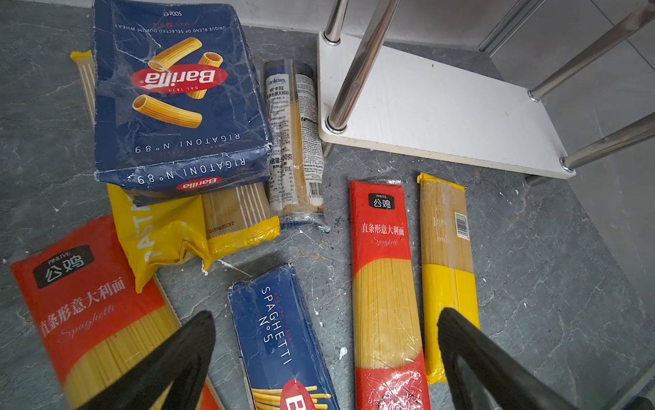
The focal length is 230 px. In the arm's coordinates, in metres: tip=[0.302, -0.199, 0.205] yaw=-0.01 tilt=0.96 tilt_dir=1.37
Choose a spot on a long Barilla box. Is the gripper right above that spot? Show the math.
Long Barilla box: pixel (280, 337)
Going straight down, the gripper lands at: (283, 322)
Offset right in the picture ~ -0.003 m
Offset up in the picture ~ -0.013 m
Picture right, in the arm's axes = (cos(yaw), sin(yaw)) = (cos(-0.01), sin(-0.01)) = (1.000, -0.010)
Picture up, in the arm's axes = (-sin(yaw), cos(yaw)) = (0.010, 1.000)
Move = offset right * picture right + offset up * picture up = -0.003 * (1.000, -0.010) + (-0.013) * (0.010, 1.000) = (-0.003, -0.013) m
New position = tip + move = (0.302, -0.199) + (-0.003, -0.013) = (0.299, -0.212) m
Distance to move = sqrt((-0.003)**2 + (-0.013)**2) = 0.013 m
Lined up (within 0.02 m)? 0.013 < 0.02, so yes
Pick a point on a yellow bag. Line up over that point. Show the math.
Yellow bag: pixel (446, 255)
Going straight down, the gripper lands at: (283, 322)
Offset right in the picture ~ 0.225 m
Offset up in the picture ~ 0.076 m
Picture right, in the arm's axes = (cos(yaw), sin(yaw)) = (cos(-0.01), sin(-0.01)) = (1.000, -0.010)
Picture up, in the arm's axes = (-sin(yaw), cos(yaw)) = (0.010, 1.000)
Move = offset right * picture right + offset up * picture up = 0.225 * (1.000, -0.010) + 0.076 * (0.010, 1.000) = (0.226, 0.074) m
New position = tip + move = (0.302, -0.199) + (0.226, 0.074) = (0.528, -0.125) m
Distance to move = sqrt(0.226**2 + 0.074**2) = 0.238 m
Already lined up (within 0.02 m)? 0.238 >= 0.02, so no
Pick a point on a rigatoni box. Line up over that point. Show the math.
Rigatoni box: pixel (177, 92)
Going straight down, the gripper lands at: (283, 322)
Offset right in the picture ~ -0.129 m
Offset up in the picture ~ 0.192 m
Picture right, in the arm's axes = (cos(yaw), sin(yaw)) = (cos(-0.01), sin(-0.01)) = (1.000, -0.010)
Picture up, in the arm's axes = (-sin(yaw), cos(yaw)) = (0.010, 1.000)
Move = offset right * picture right + offset up * picture up = -0.129 * (1.000, -0.010) + 0.192 * (0.010, 1.000) = (-0.127, 0.193) m
New position = tip + move = (0.302, -0.199) + (-0.127, 0.193) = (0.175, -0.006) m
Distance to move = sqrt((-0.127)**2 + 0.193**2) = 0.231 m
Already lined up (within 0.02 m)? 0.231 >= 0.02, so no
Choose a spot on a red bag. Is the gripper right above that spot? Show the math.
Red bag: pixel (384, 284)
Going straight down, the gripper lands at: (283, 322)
Offset right in the picture ~ 0.124 m
Offset up in the picture ~ 0.038 m
Picture right, in the arm's axes = (cos(yaw), sin(yaw)) = (cos(-0.01), sin(-0.01)) = (1.000, -0.010)
Picture up, in the arm's axes = (-sin(yaw), cos(yaw)) = (0.010, 1.000)
Move = offset right * picture right + offset up * picture up = 0.124 * (1.000, -0.010) + 0.038 * (0.010, 1.000) = (0.124, 0.037) m
New position = tip + move = (0.302, -0.199) + (0.124, 0.037) = (0.426, -0.162) m
Distance to move = sqrt(0.124**2 + 0.037**2) = 0.129 m
Lined up (within 0.02 m)? 0.129 >= 0.02, so no
